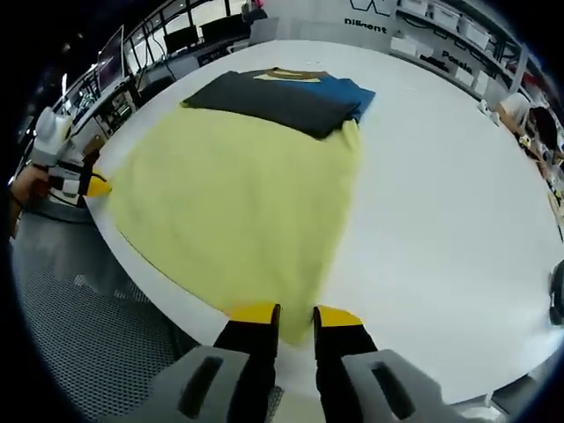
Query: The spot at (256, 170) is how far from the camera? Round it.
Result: 17 cm
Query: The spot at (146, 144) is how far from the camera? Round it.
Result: 23 cm
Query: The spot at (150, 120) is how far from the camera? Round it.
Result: 28 cm
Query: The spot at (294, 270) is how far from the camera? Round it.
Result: 13 cm
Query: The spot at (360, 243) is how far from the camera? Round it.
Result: 14 cm
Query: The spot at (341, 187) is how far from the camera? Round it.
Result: 16 cm
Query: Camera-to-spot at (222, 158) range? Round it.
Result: 19 cm
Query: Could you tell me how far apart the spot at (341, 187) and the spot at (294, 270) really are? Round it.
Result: 8 cm
